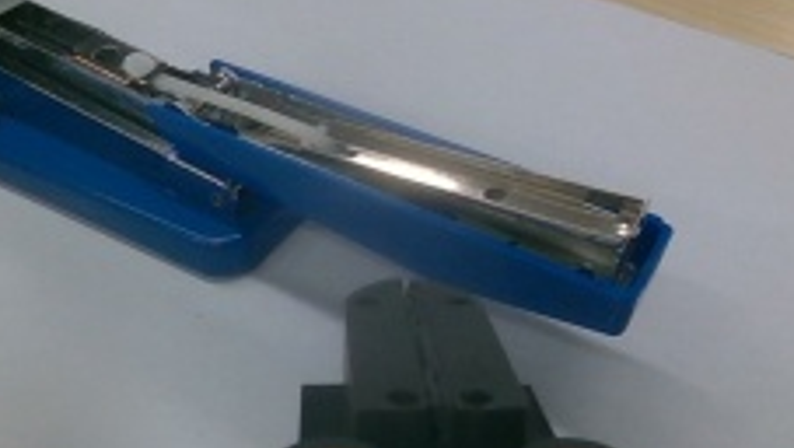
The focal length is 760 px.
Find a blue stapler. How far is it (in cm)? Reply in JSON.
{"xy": [194, 159], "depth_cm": 17.8}
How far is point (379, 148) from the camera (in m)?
0.160
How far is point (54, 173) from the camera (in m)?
0.192
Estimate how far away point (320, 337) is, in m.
0.169
